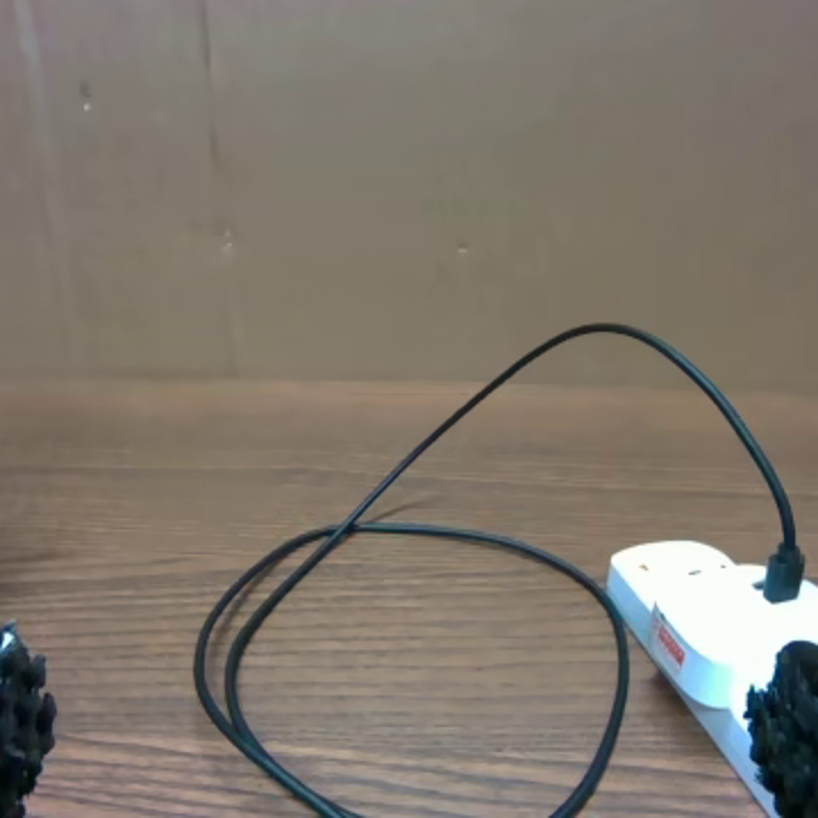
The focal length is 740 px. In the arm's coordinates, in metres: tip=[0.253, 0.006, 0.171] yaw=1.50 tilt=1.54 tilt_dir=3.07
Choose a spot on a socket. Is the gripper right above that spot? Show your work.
Socket: pixel (707, 625)
Where the gripper would land: below the picture
Error right in the picture: about 0.115 m
Error up in the picture: about 0.155 m
Picture right, in the arm's axes = (cos(yaw), sin(yaw)) = (cos(1.50), sin(1.50)) = (0.071, 0.997)
Picture up, in the arm's axes = (-sin(yaw), cos(yaw)) = (-0.997, 0.071)
Move = error right * picture right + error up * picture up = 0.115 * (0.071, 0.997) + 0.155 * (-0.997, 0.071) = (-0.146, 0.126) m
Target = tip + move = (0.253, 0.006) + (-0.146, 0.126) = (0.107, 0.132) m
Length of the move = sqrt((-0.146)^2 + 0.126^2) = 0.193 m
Lined up (within 0.02 m)? 0.193 >= 0.02, so no
